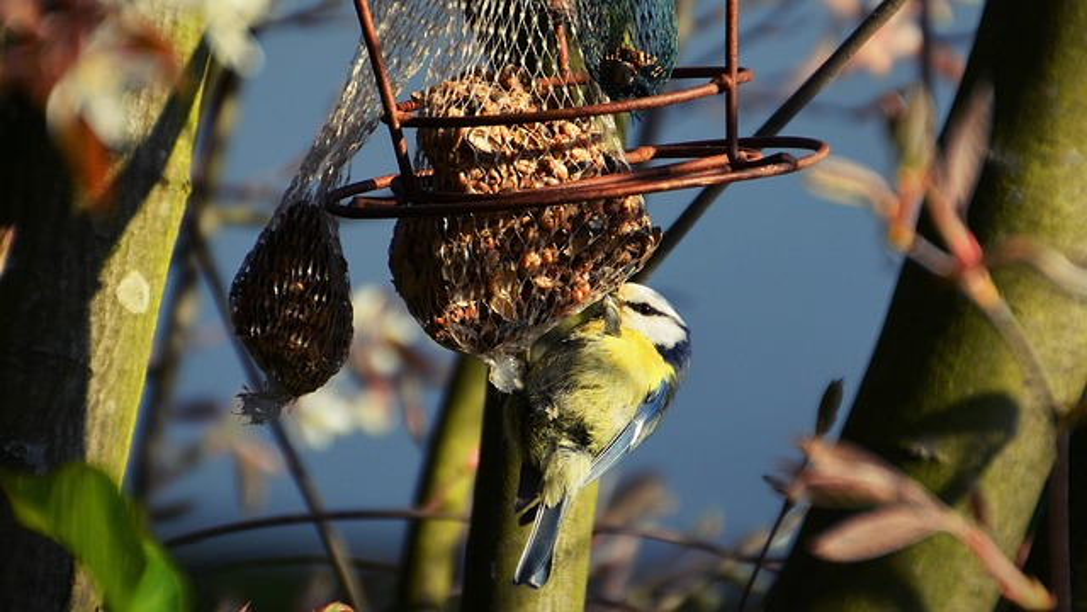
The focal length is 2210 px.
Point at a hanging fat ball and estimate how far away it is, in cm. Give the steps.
Location: (512, 249)
Endpoints: (495, 385), (529, 79)
Size in the image = sqrt((529 - 495)^2 + (385 - 79)^2) = 308 px
Physical size: about 9.6 cm
Depth = focal length * physical size / size in the image = 2210 * 9.6 / 308 = 68.9 cm
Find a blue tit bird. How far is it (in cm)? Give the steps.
Location: (595, 405)
Endpoints: (513, 578), (656, 293)
Size in the image = sqrt((656 - 513)^2 + (578 - 293)^2) = 319 px
Physical size: about 12.0 cm
Depth = focal length * physical size / size in the image = 2210 * 12.0 / 319 = 83.1 cm
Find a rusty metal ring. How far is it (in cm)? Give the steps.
Location: (595, 187)
Endpoints: (330, 211), (829, 150)
Size in the image = sqrt((829 - 330)^2 + (211 - 150)^2) = 503 px
Physical size: about 14.8 cm
Depth = focal length * physical size / size in the image = 2210 * 14.8 / 503 = 65.0 cm
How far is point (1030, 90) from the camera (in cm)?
68.4
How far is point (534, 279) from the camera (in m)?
0.687
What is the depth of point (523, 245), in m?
0.688
